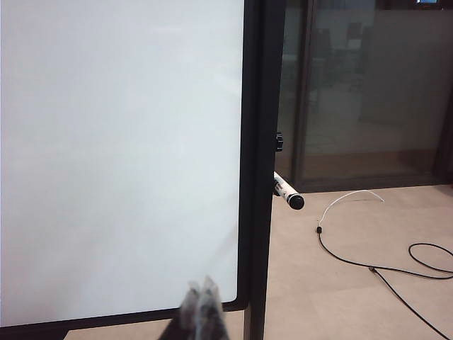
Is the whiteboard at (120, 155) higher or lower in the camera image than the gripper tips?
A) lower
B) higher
B)
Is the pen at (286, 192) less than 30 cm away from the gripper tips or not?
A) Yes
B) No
A)
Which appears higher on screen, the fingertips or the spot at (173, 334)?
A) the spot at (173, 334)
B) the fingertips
B)
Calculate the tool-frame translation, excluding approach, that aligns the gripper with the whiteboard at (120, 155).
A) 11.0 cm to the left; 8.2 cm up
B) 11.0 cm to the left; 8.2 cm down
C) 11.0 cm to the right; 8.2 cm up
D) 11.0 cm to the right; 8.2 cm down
B)
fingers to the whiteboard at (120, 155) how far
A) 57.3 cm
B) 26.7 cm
B)
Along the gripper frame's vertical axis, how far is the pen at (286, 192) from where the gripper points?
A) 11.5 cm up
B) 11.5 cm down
B)
